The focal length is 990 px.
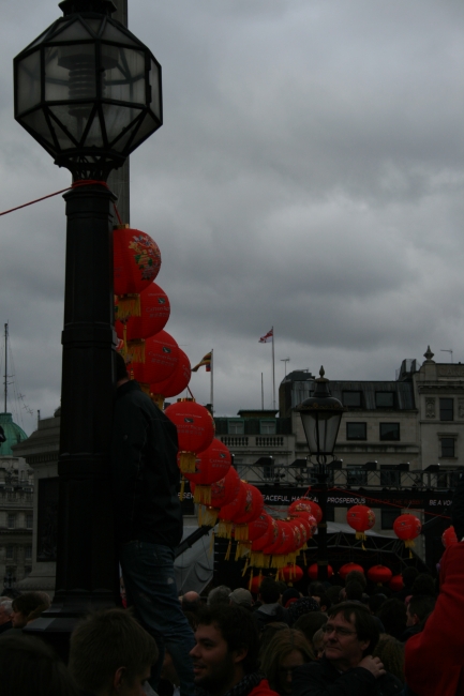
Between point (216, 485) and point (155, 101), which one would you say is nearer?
point (155, 101)

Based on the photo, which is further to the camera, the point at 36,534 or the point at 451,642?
the point at 36,534

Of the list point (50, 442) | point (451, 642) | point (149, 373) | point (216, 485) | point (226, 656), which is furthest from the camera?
point (216, 485)

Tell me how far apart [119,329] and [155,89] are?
11.4 ft

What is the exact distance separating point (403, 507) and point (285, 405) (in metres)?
36.2

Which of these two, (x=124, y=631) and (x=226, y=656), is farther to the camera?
(x=226, y=656)

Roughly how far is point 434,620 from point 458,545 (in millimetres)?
237

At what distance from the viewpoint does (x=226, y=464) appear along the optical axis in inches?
608

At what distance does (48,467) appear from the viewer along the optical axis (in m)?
14.2

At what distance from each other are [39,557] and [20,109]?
10.0 m

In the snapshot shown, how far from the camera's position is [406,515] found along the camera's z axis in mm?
32281

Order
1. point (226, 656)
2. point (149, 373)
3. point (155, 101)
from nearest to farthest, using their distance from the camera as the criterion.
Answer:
point (226, 656) → point (155, 101) → point (149, 373)

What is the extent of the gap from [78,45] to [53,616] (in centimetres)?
285

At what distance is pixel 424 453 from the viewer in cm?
6850

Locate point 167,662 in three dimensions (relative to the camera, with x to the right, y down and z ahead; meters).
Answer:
(-0.35, 1.69, 5.34)

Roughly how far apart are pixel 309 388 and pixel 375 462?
11016 millimetres

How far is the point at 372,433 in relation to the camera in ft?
228

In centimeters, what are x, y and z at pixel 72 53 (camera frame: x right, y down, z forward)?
(-82, -152, 510)

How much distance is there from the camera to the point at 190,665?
5.06 metres

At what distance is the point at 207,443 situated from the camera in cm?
1404

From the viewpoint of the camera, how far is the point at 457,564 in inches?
117

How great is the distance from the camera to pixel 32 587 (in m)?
14.0

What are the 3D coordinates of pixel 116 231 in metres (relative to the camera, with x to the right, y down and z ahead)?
(-0.69, -0.70, 5.94)
